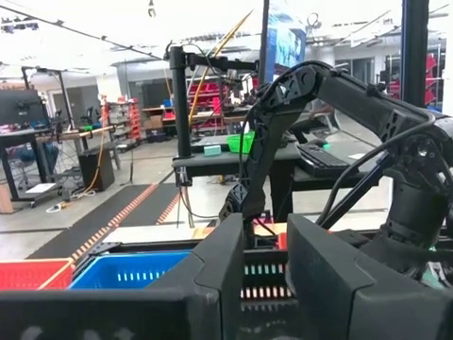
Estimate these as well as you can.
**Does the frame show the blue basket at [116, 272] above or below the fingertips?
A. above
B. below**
B

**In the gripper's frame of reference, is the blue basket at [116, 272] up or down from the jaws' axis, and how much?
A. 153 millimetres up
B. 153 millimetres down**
B

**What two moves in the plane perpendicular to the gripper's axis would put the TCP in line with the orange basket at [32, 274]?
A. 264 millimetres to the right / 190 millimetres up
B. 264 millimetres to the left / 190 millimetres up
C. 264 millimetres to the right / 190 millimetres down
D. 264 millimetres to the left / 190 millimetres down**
D

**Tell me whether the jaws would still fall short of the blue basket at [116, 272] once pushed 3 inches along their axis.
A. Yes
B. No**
A

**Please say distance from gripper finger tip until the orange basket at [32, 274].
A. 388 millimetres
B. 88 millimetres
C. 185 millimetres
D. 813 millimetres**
A

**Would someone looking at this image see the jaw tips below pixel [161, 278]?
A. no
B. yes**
A

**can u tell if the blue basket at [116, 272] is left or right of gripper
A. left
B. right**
A

